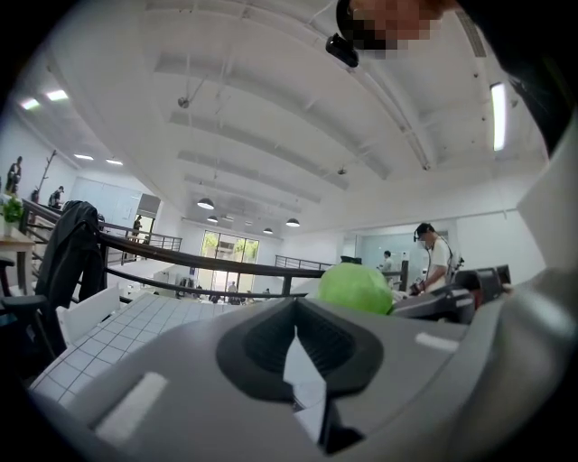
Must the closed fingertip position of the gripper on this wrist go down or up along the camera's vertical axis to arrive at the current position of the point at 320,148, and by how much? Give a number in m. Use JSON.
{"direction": "up", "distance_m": 1.998}

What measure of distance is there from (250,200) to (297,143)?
134.25 inches

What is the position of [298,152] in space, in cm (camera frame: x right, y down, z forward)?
(17.1, -198.8, 320.1)

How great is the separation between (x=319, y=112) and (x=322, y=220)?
143.24 inches

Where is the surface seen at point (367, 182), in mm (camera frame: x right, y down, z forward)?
(2310, -1472, 3747)

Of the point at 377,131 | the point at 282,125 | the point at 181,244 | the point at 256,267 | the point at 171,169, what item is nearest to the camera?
the point at 256,267

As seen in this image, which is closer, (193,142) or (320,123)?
(320,123)

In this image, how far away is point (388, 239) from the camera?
15.244 feet

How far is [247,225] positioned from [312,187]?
3.312 meters

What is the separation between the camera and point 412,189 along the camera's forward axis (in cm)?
268.5

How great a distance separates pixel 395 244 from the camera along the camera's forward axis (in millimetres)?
4398

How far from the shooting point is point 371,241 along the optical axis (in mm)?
5168

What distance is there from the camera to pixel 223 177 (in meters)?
4.190

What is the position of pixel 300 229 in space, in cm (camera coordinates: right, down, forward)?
(37.4, -3.8, 594.9)

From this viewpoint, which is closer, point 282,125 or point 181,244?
point 282,125

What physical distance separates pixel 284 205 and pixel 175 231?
468.9cm

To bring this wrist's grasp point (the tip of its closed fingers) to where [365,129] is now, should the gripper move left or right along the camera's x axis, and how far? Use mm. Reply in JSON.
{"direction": "right", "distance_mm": 1425}

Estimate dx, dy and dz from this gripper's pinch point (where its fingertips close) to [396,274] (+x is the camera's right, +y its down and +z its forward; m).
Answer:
(2.154, 0.860, 2.214)

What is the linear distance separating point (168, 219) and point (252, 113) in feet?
15.040

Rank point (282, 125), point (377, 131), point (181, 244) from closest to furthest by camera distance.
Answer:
point (377, 131) → point (282, 125) → point (181, 244)

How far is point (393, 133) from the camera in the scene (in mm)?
1930

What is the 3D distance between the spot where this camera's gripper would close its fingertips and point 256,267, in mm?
902

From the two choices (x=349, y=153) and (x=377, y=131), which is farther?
(x=349, y=153)

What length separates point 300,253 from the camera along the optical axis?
5718 mm

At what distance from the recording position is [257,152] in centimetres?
322.1

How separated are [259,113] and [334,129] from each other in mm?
1511

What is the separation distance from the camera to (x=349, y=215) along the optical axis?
4.183 meters
